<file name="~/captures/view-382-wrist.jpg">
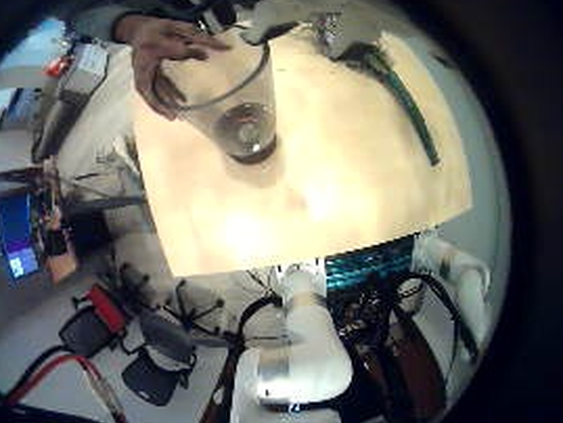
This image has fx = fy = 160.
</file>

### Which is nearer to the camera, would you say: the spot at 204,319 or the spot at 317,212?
The spot at 317,212 is nearer.

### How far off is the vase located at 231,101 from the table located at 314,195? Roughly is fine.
Looks like 11 inches.

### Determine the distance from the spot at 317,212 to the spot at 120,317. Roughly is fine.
approx 65 inches

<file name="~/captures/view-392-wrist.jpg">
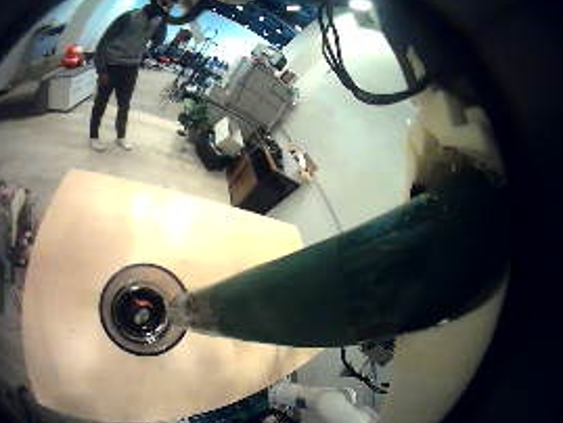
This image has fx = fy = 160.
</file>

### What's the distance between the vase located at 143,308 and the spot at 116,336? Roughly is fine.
Roughly 5 inches in a straight line.

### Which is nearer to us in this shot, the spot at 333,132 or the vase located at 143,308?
Pretty sure it's the vase located at 143,308.

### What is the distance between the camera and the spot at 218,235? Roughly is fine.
I'd say 22 inches.

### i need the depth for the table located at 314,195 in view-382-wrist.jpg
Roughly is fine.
Approximately 15 inches.

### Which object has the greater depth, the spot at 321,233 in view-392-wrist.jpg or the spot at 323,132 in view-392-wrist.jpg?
The spot at 323,132 in view-392-wrist.jpg sits farther back.

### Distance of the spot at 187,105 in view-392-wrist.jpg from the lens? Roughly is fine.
The camera is 49 inches from the spot at 187,105 in view-392-wrist.jpg.

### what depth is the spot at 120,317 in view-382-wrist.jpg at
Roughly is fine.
Estimated at 25 inches.

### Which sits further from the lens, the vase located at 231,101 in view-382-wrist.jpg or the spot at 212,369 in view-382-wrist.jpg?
Looks like the spot at 212,369 in view-382-wrist.jpg.

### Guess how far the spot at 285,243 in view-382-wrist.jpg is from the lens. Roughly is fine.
The camera is 15 inches from the spot at 285,243 in view-382-wrist.jpg.

